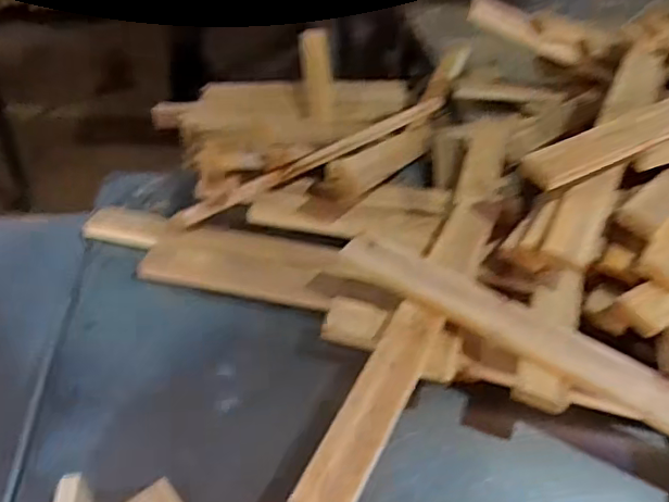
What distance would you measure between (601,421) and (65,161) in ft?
6.770

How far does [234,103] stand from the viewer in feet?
4.942

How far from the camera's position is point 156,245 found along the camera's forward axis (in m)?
0.895

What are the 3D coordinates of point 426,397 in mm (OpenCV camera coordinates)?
(109, 174, 743)

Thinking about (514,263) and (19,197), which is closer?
(514,263)

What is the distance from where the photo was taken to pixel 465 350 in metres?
0.707

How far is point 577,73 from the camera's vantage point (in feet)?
3.907

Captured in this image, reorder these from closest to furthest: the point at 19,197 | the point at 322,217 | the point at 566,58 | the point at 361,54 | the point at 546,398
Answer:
the point at 546,398, the point at 322,217, the point at 566,58, the point at 361,54, the point at 19,197

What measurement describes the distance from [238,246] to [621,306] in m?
0.502

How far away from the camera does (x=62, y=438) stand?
68.1cm

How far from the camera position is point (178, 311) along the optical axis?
0.836 m

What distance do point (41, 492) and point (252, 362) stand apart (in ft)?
0.882

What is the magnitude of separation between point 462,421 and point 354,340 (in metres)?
0.156

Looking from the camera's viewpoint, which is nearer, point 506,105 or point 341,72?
point 506,105

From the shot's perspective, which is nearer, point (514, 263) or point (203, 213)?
point (514, 263)

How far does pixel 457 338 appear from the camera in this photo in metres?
0.712

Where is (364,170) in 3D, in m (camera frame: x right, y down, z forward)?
(0.041, -0.112, 0.864)

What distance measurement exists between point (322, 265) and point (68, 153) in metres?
1.741

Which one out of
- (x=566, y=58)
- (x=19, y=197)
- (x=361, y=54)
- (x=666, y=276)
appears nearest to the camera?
(x=666, y=276)

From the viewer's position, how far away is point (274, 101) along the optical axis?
4.987ft

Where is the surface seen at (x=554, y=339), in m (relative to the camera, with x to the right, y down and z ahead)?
(0.240, 0.097, 0.688)

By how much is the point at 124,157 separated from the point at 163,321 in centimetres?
176.6

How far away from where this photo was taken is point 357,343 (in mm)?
725
